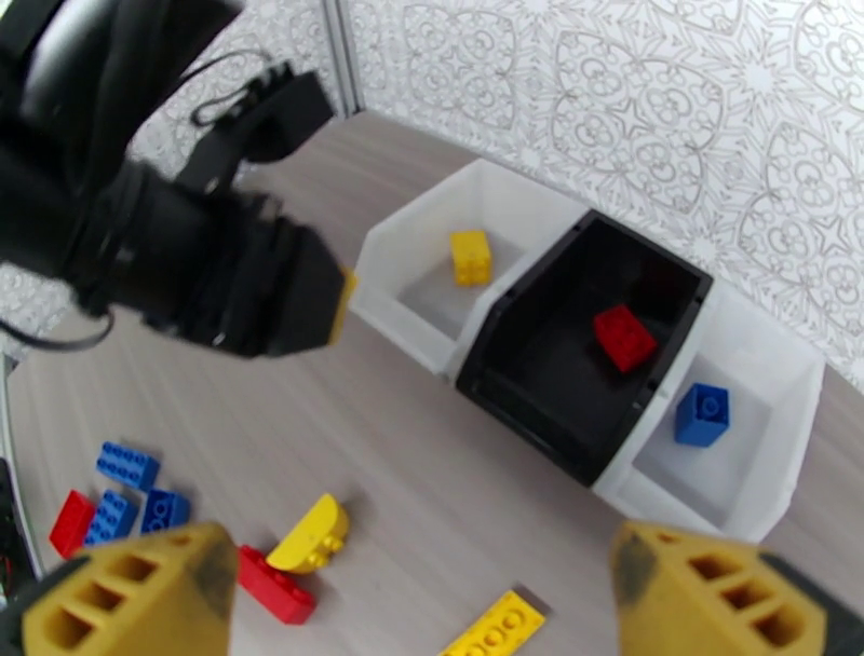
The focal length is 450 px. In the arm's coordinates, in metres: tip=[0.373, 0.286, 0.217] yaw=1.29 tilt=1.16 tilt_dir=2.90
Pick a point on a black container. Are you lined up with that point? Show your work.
Black container: pixel (538, 370)
Spot straight below the gripper: (464, 608)
Error right in the picture ≈ 0.066 m
Error up in the picture ≈ 0.177 m
Picture right, in the arm's axes = (cos(yaw), sin(yaw)) = (cos(1.29), sin(1.29)) = (0.277, 0.961)
Picture up, in the arm's axes = (-sin(yaw), cos(yaw)) = (-0.961, 0.277)
Move = error right × picture right + error up × picture up = 0.066 × (0.277, 0.961) + 0.177 × (-0.961, 0.277) = (-0.152, 0.112) m
New position = tip + move = (0.373, 0.286) + (-0.152, 0.112) = (0.221, 0.398) m
Length of the move = √((-0.152)² + 0.112²) = 0.189 m
Lined up (within 0.02 m)? 0.189 ≥ 0.02, so no
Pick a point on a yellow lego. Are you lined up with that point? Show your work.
Yellow lego: pixel (511, 620)
Spot straight below the gripper: (464, 608)
Error right in the picture ≈ 0.030 m
Error up in the picture ≈ -0.012 m
Picture right, in the arm's axes = (cos(yaw), sin(yaw)) = (cos(1.29), sin(1.29)) = (0.277, 0.961)
Picture up, in the arm's axes = (-sin(yaw), cos(yaw)) = (-0.961, 0.277)
Move = error right × picture right + error up × picture up = 0.030 × (0.277, 0.961) + (-0.012) × (-0.961, 0.277) = (0.020, 0.026) m
New position = tip + move = (0.373, 0.286) + (0.020, 0.026) = (0.393, 0.312) m
Length of the move = √(0.020² + 0.026²) = 0.033 m
Lined up (within 0.02 m)? 0.033 ≥ 0.02, so no
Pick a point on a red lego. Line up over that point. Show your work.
Red lego: pixel (274, 590)
Spot straight below the gripper: (464, 608)
Error right in the picture ≈ -0.117 m
Error up in the picture ≈ 0.005 m
Picture right, in the arm's axes = (cos(yaw), sin(yaw)) = (cos(1.29), sin(1.29)) = (0.277, 0.961)
Picture up, in the arm's axes = (-sin(yaw), cos(yaw)) = (-0.961, 0.277)
Move = error right × picture right + error up × picture up = -0.117 × (0.277, 0.961) + 0.005 × (-0.961, 0.277) = (-0.037, -0.111) m
New position = tip + move = (0.373, 0.286) + (-0.037, -0.111) = (0.336, 0.175) m
Length of the move = √((-0.037)² + (-0.111)²) = 0.117 m
Lined up to begin with (within 0.02 m)? 0.117 ≥ 0.02, so no
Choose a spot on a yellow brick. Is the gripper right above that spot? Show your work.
Yellow brick: pixel (469, 247)
Spot straight below the gripper: (464, 608)
Error right in the picture ≈ 0.021 m
Error up in the picture ≈ 0.289 m
Picture right, in the arm's axes = (cos(yaw), sin(yaw)) = (cos(1.29), sin(1.29)) = (0.277, 0.961)
Picture up, in the arm's axes = (-sin(yaw), cos(yaw)) = (-0.961, 0.277)
Move = error right × picture right + error up × picture up = 0.021 × (0.277, 0.961) + 0.289 × (-0.961, 0.277) = (-0.272, 0.100) m
New position = tip + move = (0.373, 0.286) + (-0.272, 0.100) = (0.101, 0.386) m
Length of the move = √((-0.272)² + 0.100²) = 0.290 m
Lined up (within 0.02 m)? 0.290 ≥ 0.02, so no
